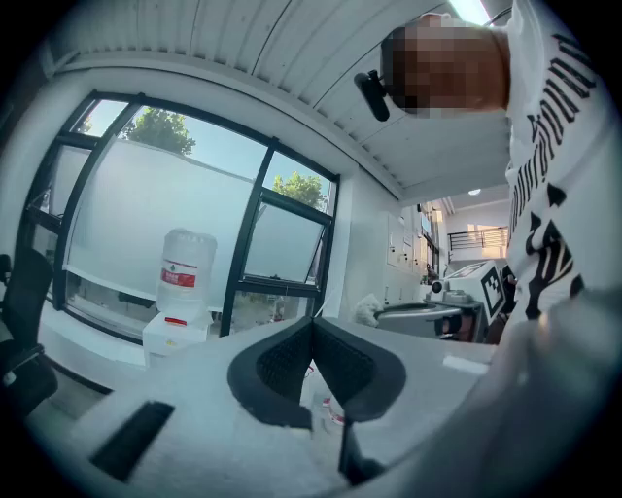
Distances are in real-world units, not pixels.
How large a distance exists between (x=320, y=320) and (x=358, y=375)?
0.174ft

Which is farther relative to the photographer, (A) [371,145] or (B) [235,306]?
(A) [371,145]

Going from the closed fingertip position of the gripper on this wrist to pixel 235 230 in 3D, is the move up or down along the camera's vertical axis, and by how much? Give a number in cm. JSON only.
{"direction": "up", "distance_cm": 19.4}

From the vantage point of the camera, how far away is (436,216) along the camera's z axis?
4.998 meters

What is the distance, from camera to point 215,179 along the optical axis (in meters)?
1.132

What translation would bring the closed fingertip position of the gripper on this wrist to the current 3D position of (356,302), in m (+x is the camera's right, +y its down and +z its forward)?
(0.387, 0.439, 1.094)

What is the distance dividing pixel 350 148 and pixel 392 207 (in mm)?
1192

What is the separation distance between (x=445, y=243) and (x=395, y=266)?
6512 mm

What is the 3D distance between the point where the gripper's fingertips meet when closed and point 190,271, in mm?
718

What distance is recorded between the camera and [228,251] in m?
1.169

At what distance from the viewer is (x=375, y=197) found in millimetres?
1886

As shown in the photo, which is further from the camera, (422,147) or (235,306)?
(422,147)

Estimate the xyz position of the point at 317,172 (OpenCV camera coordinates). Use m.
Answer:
(0.084, -0.973, 1.821)

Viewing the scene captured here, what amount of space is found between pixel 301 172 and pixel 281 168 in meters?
0.279

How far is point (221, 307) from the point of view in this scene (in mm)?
1084

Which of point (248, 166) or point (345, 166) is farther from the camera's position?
point (345, 166)

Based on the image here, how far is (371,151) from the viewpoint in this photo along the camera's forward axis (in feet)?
5.583

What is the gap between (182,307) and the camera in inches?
20.44

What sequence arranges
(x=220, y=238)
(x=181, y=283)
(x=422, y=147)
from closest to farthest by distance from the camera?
(x=181, y=283)
(x=220, y=238)
(x=422, y=147)

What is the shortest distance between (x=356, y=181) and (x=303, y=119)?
3.042 ft

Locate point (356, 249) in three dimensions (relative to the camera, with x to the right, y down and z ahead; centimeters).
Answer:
(43.4, 3.5, 137.0)

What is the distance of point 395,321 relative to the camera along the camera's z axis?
13.5 cm

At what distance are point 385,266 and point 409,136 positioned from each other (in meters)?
1.595

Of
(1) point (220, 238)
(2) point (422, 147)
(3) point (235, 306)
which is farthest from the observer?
(2) point (422, 147)

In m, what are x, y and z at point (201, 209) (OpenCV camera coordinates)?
(-0.932, -0.310, 1.062)

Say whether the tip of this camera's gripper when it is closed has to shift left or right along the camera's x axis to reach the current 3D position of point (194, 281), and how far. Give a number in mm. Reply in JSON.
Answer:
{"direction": "left", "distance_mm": 551}

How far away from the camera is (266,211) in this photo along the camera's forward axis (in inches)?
55.14
